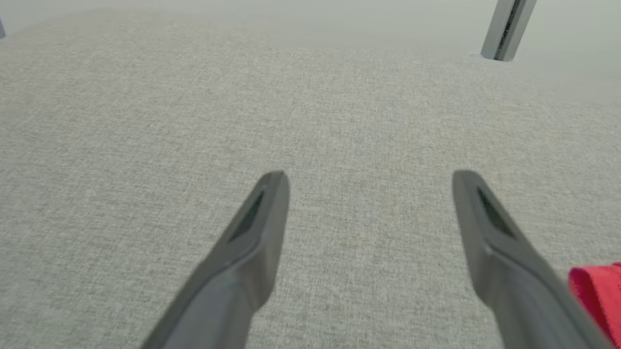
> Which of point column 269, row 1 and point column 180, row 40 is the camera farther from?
Of point column 269, row 1 and point column 180, row 40, the one with the larger depth is point column 269, row 1.
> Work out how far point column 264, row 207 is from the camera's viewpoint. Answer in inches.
The image puts point column 264, row 207 at a depth of 3.6 inches.
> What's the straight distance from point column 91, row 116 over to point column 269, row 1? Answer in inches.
In the real scene, point column 91, row 116 and point column 269, row 1 are separated by 23.1 inches, point to point.
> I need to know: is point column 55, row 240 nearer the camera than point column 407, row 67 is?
yes
